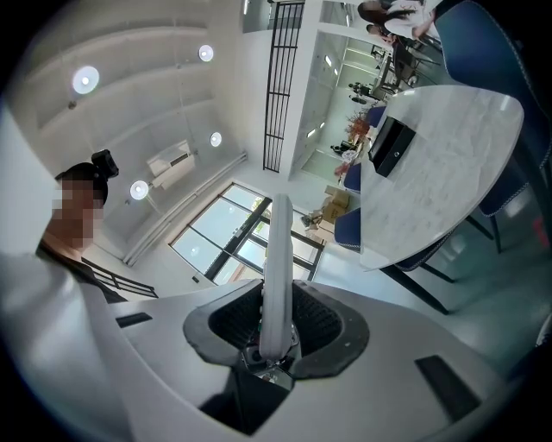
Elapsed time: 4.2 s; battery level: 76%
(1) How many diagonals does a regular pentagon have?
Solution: A regular pentagon has five diagonals.
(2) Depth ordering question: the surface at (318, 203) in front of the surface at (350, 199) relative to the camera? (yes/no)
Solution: No.
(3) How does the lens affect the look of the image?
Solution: The wide fisheye lens bends straight lines and leaves dark, rounded corners.
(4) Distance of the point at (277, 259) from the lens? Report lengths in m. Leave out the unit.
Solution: 0.10
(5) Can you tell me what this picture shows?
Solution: It is a tilted fisheye view from a gripper in a bright, high-ceilinged room, with a marble-look table and blue chairs on the right and a person with a blurred face on the left.
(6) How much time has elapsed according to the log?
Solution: The elapsed time is 4.2 s.
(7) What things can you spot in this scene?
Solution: Table, chairs, black box-like object, cardboard boxes, windows, railings, ceiling lights, people
